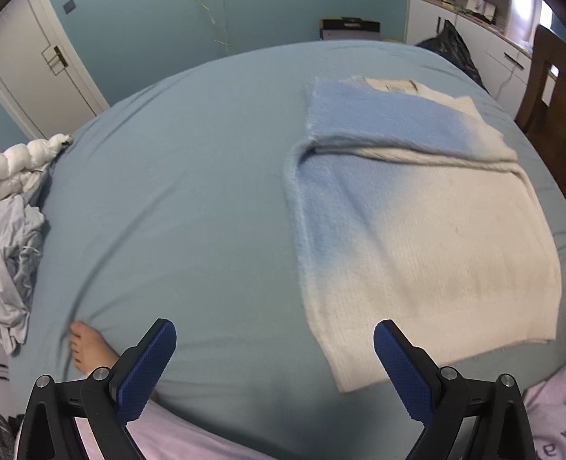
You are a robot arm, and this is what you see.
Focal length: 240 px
sensor-to-point 93,323 distance: 12.0 inches
farthest of point 187,300 and point 409,381: point 187,300
range point 411,293 to point 374,299: 2.1 inches
point 316,65 depth estimate: 23.6 inches
depth to point 80,315: 12.3 inches
point 374,299 distance from lens: 11.0 inches
